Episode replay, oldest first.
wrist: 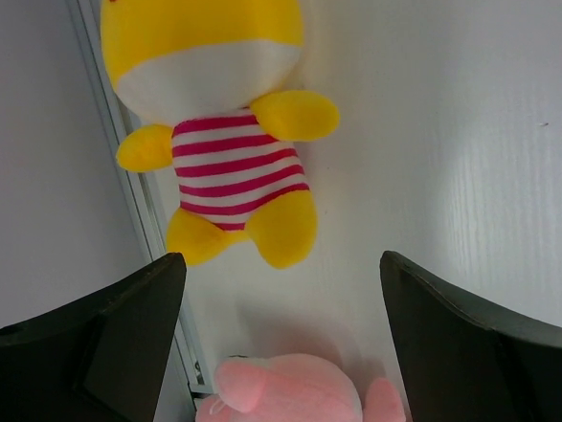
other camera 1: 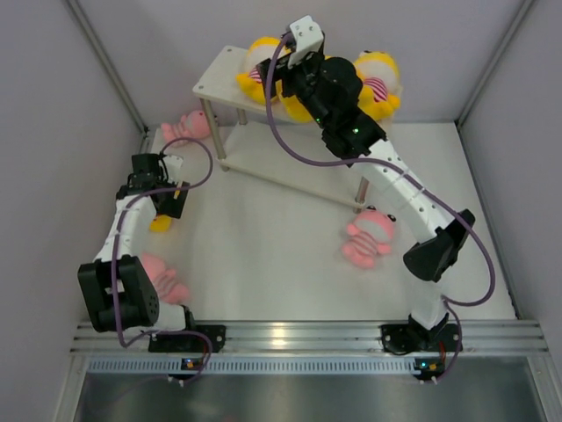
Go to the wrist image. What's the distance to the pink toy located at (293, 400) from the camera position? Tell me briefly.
Depth: 9 inches.
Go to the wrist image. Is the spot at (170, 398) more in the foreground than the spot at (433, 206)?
no
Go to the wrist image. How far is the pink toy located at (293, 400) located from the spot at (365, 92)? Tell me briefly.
My estimate is 8 inches.
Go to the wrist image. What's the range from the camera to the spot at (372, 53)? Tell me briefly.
Approximately 9 inches.
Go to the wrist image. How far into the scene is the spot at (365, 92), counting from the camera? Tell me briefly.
It's 9 inches away.
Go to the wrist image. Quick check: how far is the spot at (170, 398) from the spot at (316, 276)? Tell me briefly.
Approximately 10 inches.
